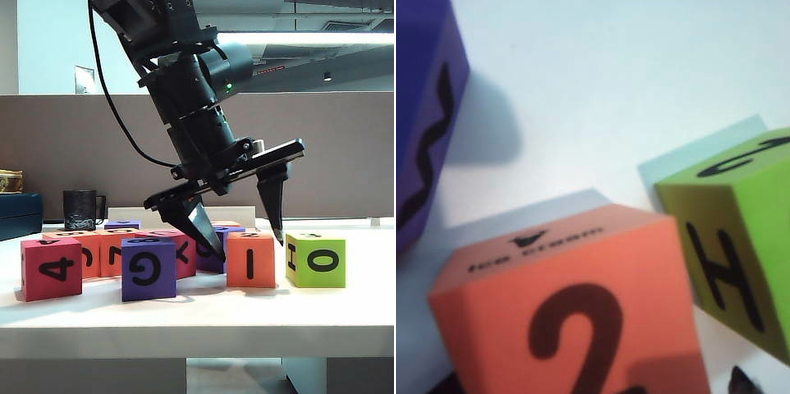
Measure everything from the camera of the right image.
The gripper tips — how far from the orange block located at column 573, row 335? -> 21 mm
